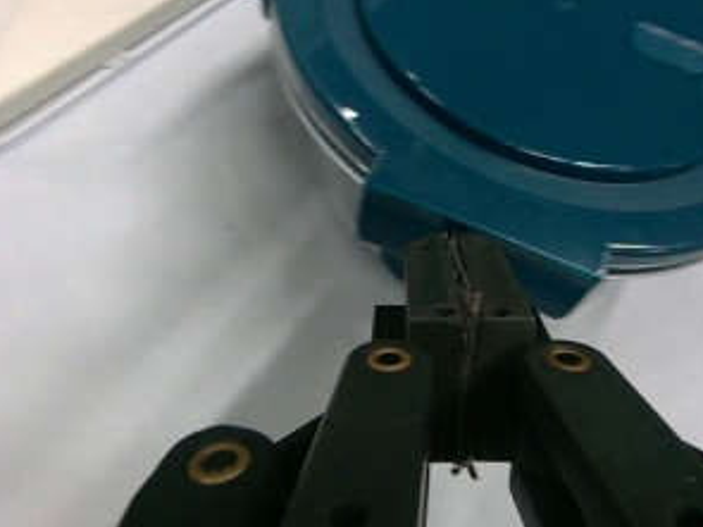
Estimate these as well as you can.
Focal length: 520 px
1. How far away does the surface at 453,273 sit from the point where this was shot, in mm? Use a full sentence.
The depth of the surface at 453,273 is 84 mm.
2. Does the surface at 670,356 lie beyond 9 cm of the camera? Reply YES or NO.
YES.
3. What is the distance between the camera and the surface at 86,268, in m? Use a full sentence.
The distance from the camera to the surface at 86,268 is 0.16 m.
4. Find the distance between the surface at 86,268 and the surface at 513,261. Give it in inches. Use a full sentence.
The direct distance between the surface at 86,268 and the surface at 513,261 works out to 5 in.
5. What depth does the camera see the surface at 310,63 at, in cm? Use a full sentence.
The depth of the surface at 310,63 is 11 cm.
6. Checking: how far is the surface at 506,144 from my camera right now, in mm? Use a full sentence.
The estimated depth of the surface at 506,144 from the camera is 99 mm.
